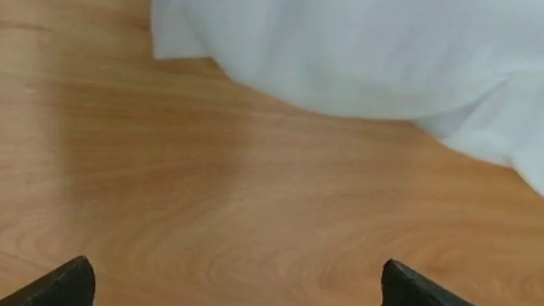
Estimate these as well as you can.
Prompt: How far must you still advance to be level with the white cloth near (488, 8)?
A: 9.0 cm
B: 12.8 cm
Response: A: 9.0 cm

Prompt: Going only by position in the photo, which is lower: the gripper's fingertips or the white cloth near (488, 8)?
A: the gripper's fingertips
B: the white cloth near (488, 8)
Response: A: the gripper's fingertips

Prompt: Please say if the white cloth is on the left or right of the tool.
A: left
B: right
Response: B: right

